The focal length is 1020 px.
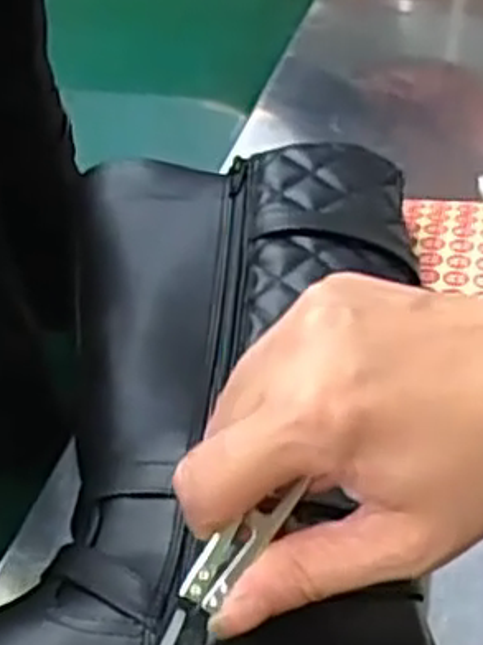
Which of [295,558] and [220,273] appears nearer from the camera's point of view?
[295,558]

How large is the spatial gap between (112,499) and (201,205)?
0.173 m

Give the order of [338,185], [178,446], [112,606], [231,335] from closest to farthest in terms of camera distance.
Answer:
[112,606]
[178,446]
[231,335]
[338,185]

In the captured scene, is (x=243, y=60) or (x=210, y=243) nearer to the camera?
(x=210, y=243)

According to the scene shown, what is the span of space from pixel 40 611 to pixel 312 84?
2.705 ft

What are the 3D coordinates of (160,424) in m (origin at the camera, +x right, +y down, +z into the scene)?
(-0.030, 0.038, 0.374)

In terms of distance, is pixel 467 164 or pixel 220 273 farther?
pixel 467 164

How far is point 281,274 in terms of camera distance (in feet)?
1.451

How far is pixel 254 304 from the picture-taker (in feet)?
1.419

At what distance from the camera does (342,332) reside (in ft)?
0.880

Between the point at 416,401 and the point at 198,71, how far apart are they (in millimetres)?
1258

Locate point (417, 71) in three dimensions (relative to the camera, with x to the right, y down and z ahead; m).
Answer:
(0.180, -0.253, 1.122)

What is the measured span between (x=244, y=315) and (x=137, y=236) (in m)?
0.071

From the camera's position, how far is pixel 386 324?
275 millimetres

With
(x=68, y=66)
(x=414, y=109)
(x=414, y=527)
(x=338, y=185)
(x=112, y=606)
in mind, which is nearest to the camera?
(x=414, y=527)

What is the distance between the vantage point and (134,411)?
0.377 m

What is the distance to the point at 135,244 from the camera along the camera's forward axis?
0.463 meters

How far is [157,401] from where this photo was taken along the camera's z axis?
382mm

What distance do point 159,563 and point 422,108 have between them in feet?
2.936

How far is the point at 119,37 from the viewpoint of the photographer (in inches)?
55.71

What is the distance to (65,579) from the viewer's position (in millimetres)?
317

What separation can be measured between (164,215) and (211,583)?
0.229 metres

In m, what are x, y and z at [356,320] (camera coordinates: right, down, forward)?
(0.030, 0.000, 0.271)
